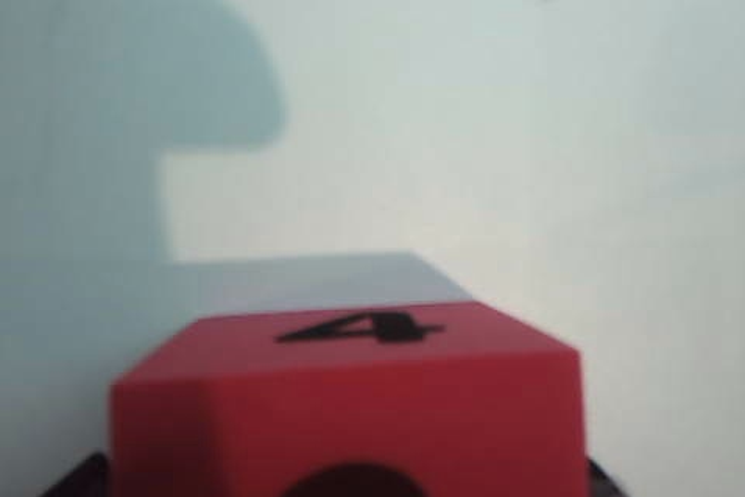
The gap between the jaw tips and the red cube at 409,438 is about 1.0 in.
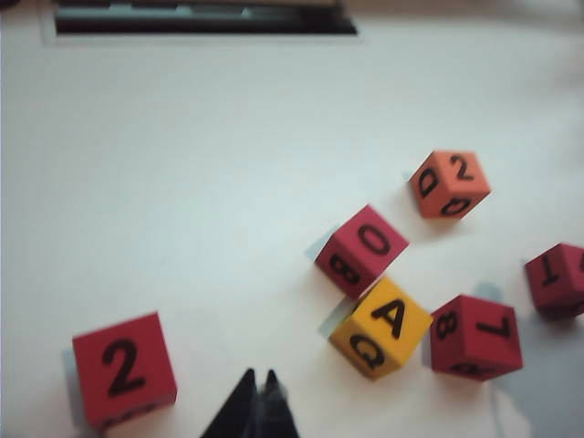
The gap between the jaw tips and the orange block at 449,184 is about 14.0 in.
